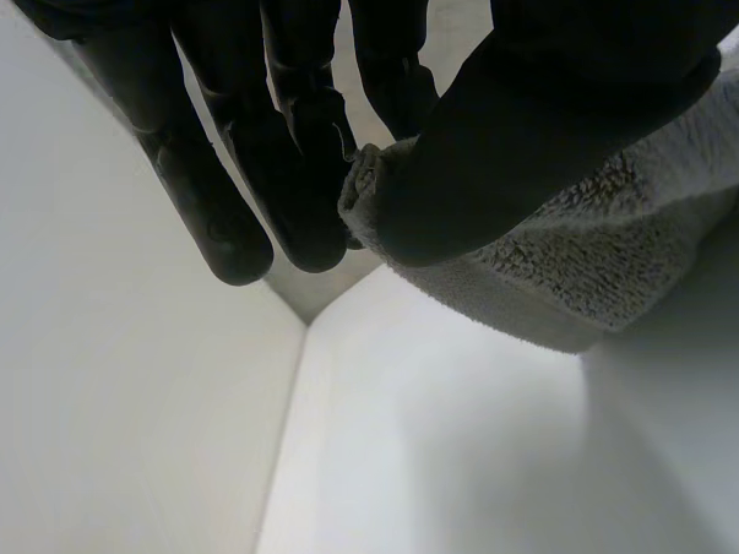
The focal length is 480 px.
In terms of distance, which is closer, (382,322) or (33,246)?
(33,246)

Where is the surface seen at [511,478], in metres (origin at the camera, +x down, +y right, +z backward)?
(0.099, 0.070, -0.235)

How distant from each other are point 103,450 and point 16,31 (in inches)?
20.24

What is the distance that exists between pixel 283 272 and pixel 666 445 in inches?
21.94

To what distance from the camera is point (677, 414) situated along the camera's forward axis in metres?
0.202

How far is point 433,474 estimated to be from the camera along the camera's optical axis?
0.276 metres

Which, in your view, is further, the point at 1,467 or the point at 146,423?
the point at 146,423

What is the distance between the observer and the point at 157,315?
0.446m

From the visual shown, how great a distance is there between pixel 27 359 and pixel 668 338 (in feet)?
1.261

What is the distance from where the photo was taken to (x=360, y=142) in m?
0.632

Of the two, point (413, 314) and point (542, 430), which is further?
point (413, 314)

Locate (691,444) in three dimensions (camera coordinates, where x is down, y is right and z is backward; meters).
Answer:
(0.066, 0.127, -0.188)

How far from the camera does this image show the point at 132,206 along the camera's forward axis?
0.521 m

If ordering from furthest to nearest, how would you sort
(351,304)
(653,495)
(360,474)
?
1. (351,304)
2. (360,474)
3. (653,495)

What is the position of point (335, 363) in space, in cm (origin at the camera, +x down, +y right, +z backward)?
(9.2, -3.7, -51.5)

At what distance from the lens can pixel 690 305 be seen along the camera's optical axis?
0.236 m

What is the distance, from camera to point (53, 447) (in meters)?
0.298

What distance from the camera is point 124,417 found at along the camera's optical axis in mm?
352

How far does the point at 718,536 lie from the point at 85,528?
1.037 ft

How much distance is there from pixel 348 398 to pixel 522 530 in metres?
0.236

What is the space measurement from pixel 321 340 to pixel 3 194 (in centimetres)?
35.5

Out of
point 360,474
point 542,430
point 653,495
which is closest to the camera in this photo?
point 653,495

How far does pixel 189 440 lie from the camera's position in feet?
1.260
